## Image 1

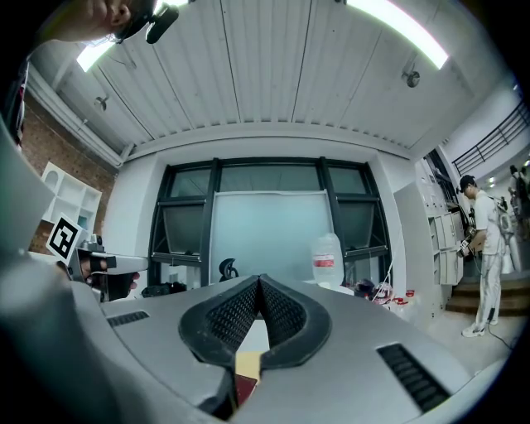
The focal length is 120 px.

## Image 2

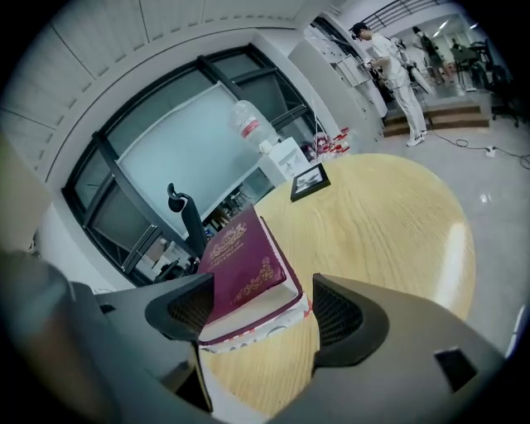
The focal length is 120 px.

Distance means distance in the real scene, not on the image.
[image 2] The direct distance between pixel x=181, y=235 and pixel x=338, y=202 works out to 5.1 feet.
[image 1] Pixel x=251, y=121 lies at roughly 5.0 feet from the camera.
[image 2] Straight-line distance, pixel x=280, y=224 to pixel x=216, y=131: 5.0 feet.
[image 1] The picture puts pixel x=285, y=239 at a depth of 5.0 feet.
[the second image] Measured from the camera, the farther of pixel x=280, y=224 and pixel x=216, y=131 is pixel x=216, y=131.
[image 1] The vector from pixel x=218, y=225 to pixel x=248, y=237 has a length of 1.4 feet.
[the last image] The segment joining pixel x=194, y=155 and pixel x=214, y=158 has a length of 0.7 feet.
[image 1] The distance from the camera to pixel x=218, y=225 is 5.2 feet.
